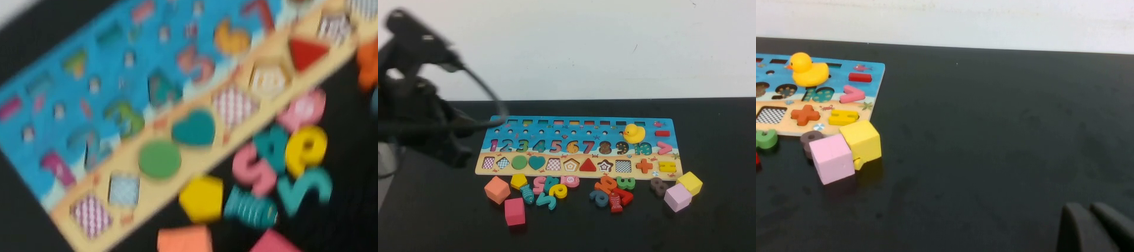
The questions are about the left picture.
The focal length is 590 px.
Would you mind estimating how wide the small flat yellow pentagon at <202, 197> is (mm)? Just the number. 35
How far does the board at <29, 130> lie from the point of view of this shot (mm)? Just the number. 518
